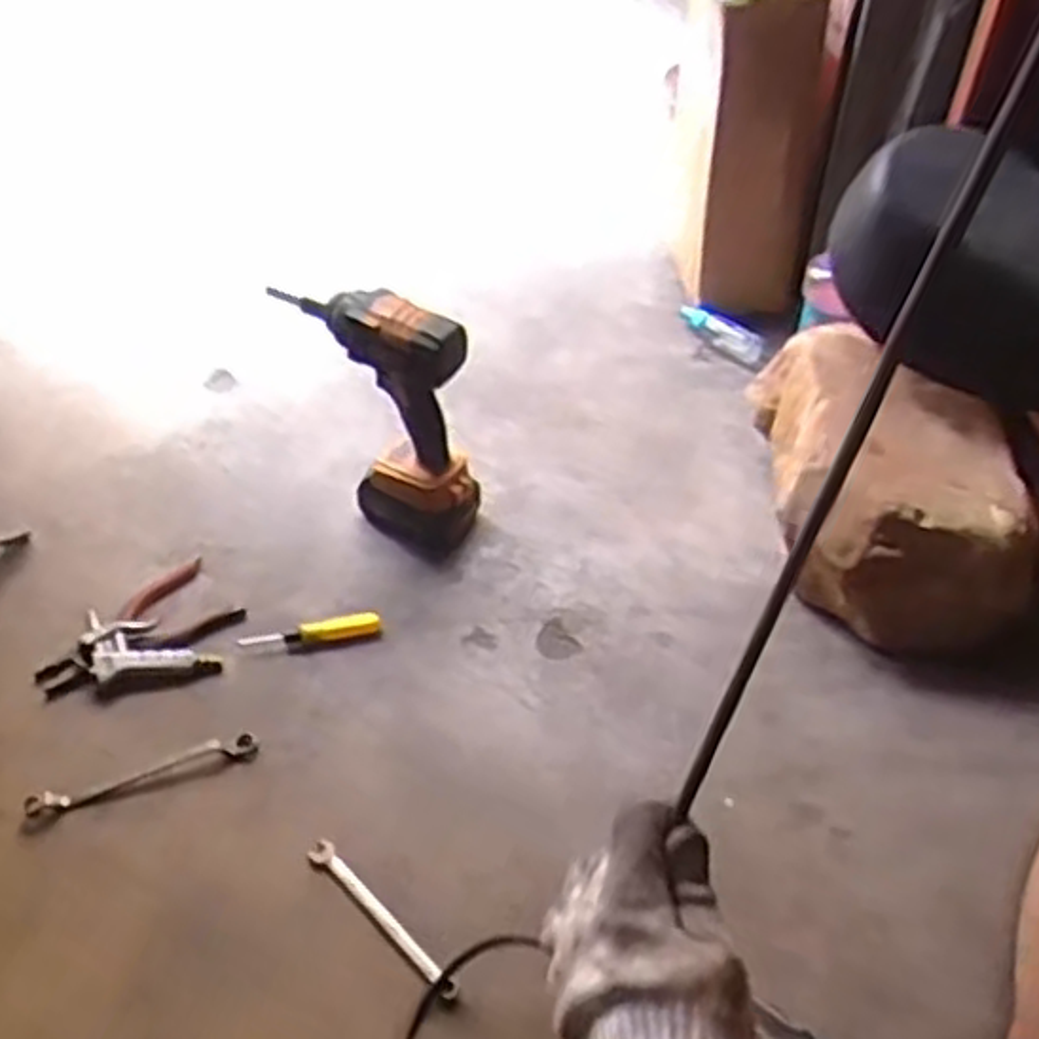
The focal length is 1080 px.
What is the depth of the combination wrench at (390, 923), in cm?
79.6
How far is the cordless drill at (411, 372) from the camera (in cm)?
104.4
